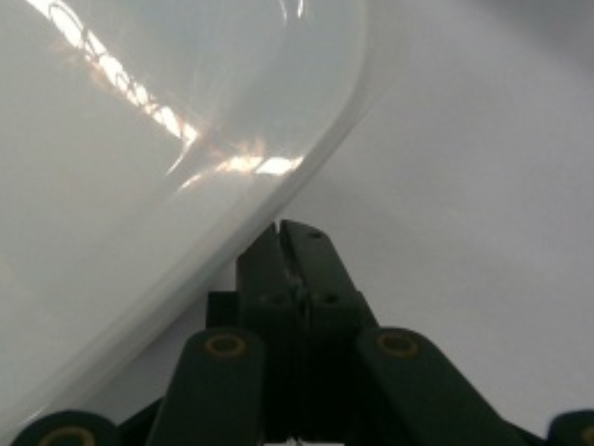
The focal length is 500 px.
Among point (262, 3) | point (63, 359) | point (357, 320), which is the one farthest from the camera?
point (262, 3)

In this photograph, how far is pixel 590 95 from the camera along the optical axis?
0.162 meters

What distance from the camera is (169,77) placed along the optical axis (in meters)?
0.138

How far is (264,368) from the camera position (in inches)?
2.60

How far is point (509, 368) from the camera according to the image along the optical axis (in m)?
0.147

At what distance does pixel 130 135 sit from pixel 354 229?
67 millimetres

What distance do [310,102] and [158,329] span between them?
0.073 meters

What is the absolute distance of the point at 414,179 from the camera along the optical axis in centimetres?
15.0

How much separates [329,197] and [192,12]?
0.068 m

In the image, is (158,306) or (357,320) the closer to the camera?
(357,320)

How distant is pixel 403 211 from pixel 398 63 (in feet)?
0.145

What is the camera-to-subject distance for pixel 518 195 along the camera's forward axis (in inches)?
6.08

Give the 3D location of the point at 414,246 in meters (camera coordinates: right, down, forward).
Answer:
(0.033, 0.007, 0.148)

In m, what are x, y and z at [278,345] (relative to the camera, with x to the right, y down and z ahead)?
(-0.003, 0.019, 0.078)

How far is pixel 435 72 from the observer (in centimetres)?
15.6

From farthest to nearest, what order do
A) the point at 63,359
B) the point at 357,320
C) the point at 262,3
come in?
the point at 262,3 → the point at 63,359 → the point at 357,320

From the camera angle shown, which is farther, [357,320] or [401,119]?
[401,119]

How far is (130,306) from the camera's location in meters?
0.123

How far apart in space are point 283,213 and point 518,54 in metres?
0.089

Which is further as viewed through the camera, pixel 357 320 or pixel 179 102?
pixel 179 102

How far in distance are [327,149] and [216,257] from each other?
0.045 meters

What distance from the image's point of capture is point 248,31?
144 mm

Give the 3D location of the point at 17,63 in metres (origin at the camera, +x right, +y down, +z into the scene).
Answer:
(-0.081, -0.047, 0.138)
